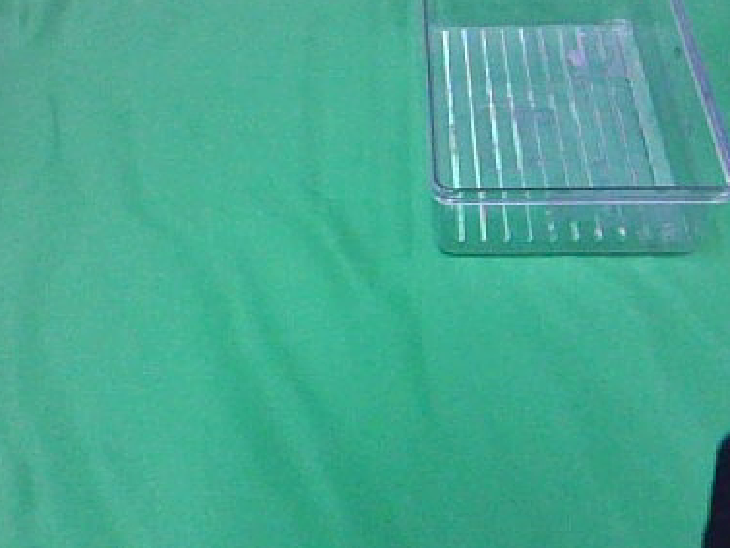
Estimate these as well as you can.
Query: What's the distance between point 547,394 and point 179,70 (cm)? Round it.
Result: I get 28cm.
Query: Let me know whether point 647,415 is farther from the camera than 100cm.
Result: No
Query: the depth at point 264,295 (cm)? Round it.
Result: Roughly 45cm from the viewpoint.
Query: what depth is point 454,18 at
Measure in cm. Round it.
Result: About 57cm from the camera.
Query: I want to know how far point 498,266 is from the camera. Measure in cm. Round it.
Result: Its depth is about 46cm.
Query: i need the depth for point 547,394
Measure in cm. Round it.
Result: 41cm from the camera.
